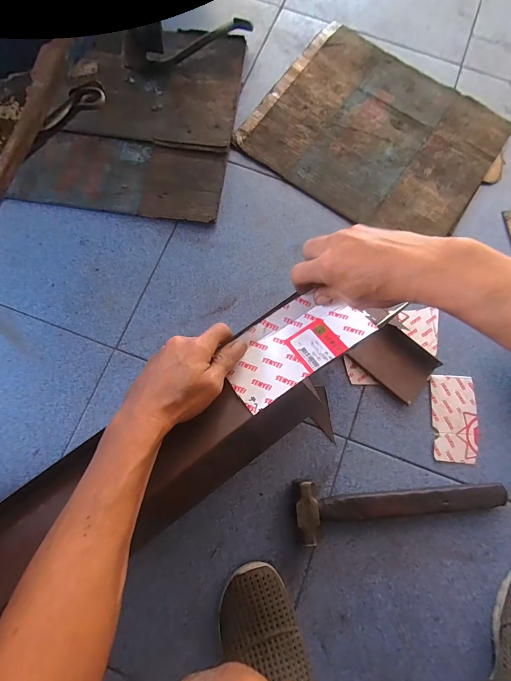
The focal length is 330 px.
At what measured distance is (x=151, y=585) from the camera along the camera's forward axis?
47.9cm

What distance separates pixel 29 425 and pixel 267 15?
937mm

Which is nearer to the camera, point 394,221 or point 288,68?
point 394,221

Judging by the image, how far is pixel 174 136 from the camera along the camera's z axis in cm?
62.6

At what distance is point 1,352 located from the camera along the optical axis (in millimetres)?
540

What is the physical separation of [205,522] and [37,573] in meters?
0.31

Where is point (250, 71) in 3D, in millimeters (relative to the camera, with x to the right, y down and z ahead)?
(-10, -546, 676)

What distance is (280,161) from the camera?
631 mm

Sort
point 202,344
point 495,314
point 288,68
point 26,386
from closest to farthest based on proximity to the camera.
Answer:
point 495,314, point 202,344, point 26,386, point 288,68

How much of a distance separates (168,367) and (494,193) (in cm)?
69.4

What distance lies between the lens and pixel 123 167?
2.013 ft

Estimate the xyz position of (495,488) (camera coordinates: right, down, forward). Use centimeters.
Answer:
(35.2, 21.6, 48.9)

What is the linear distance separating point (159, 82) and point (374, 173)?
0.46 metres

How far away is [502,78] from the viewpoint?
0.71m

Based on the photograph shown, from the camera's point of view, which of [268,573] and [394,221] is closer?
[268,573]

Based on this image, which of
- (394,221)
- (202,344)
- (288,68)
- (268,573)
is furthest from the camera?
(288,68)

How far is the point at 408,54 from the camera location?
0.71 meters

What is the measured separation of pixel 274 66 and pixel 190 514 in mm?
849

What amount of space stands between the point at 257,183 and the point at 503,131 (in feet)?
1.65

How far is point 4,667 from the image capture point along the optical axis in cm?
18.8

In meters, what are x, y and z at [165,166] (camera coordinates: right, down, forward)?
(-0.165, -0.320, 0.613)

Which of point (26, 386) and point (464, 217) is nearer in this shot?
point (26, 386)

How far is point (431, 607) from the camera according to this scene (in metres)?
0.48
